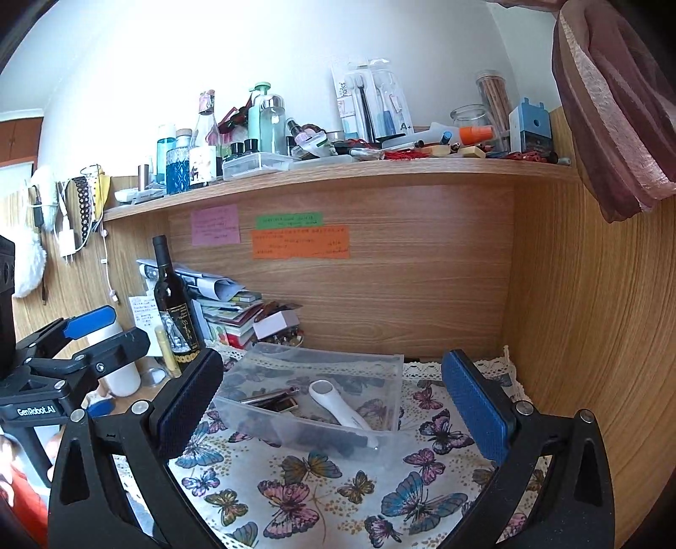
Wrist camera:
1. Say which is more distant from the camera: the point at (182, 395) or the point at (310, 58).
The point at (310, 58)
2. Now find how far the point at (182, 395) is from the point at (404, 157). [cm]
25.0 centimeters
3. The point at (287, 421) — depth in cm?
27.2 centimeters
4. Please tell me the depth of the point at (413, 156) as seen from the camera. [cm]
22.2 centimeters
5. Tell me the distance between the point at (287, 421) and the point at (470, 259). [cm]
40.0 centimeters
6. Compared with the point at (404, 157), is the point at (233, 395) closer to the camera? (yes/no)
No
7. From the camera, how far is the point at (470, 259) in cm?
42.7 centimeters
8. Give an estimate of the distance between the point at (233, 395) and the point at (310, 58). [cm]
67.4 centimeters
